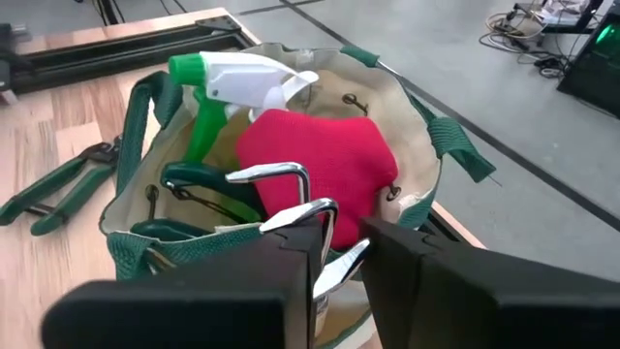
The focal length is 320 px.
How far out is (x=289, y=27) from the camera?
2.714 m

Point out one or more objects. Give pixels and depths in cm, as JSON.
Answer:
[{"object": "green pliers", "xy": [58, 189], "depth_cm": 30.4}, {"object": "red glove", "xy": [320, 166], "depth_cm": 15.9}]

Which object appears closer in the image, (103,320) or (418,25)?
(103,320)

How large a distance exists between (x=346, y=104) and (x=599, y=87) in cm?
267.4

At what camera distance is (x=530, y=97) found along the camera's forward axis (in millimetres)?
2107

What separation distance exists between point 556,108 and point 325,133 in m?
2.487

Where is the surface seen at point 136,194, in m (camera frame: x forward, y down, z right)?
(0.166, 0.009, -0.093)

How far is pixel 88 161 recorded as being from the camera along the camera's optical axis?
33.1cm

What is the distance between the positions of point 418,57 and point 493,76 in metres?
0.556

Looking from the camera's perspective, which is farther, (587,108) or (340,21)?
(340,21)

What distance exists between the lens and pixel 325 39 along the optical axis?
8.458 ft

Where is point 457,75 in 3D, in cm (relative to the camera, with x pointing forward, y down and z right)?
(226.0, -73.1, 105.8)

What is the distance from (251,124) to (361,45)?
2.611 meters

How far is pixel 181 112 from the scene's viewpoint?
17.7 centimetres

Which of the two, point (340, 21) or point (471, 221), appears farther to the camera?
point (340, 21)

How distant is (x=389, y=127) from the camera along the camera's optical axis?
18.1 centimetres

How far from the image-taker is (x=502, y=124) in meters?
1.882

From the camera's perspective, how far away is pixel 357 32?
2.690 metres
